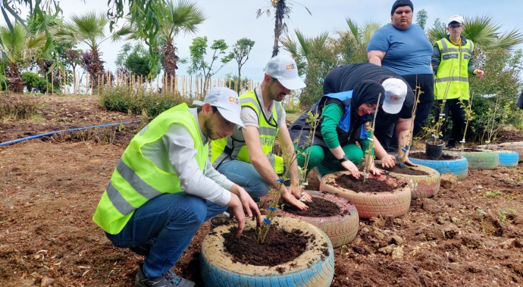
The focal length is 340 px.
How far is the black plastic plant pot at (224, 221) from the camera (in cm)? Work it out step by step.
Opposite edges: (209, 228), (235, 219)
Physical size: about 19.5 cm
Size in the image = sqrt((235 - 209)^2 + (228 - 219)^2) = 28 px
Distance = focal length * physical size / size in the image = 340 * 19.5 / 28 = 236.8 cm
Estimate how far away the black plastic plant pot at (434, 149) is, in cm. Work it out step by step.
Opposite edges: (434, 138), (434, 158)
Physical size: about 27.3 cm
Size in the image = 158 - 138 = 20 px
Distance = focal length * physical size / size in the image = 340 * 27.3 / 20 = 464.1 cm
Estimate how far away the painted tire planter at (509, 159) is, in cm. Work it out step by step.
Opposite edges: (498, 158), (518, 158)
Physical size: about 30.8 cm
Size in the image = 518 - 498 = 20 px
Distance = focal length * physical size / size in the image = 340 * 30.8 / 20 = 523.6 cm
